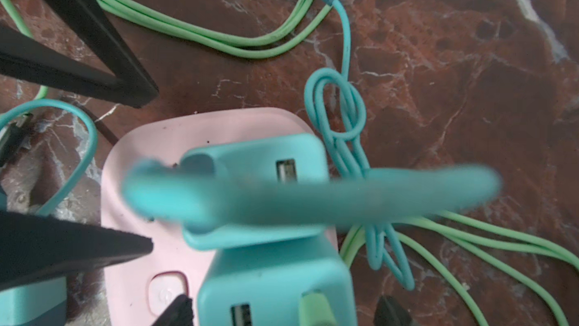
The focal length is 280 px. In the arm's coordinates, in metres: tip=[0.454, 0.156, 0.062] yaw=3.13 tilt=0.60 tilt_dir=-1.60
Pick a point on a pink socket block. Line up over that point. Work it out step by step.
Pink socket block: pixel (144, 283)
Spot straight below the gripper: (277, 307)
Error right in the image ≈ -0.054 m
Error up in the image ≈ 0.001 m
Image right, in the arm's axes = (cos(yaw), sin(yaw)) = (cos(3.13), sin(3.13)) = (-1.000, 0.012)
Image up, in the arm's axes = (-sin(yaw), cos(yaw)) = (-0.012, -1.000)
Move = error right × image right + error up × image up = -0.054 × (-1.000, 0.012) + 0.001 × (-0.012, -1.000) = (0.054, -0.002) m
Target = tip + move = (0.454, 0.156) + (0.054, -0.002) = (0.508, 0.154) m
Distance to move = √(0.054² + (-0.002)²) = 0.054 m
Lined up already (within 0.02 m)? 0.054 ≥ 0.02, so no
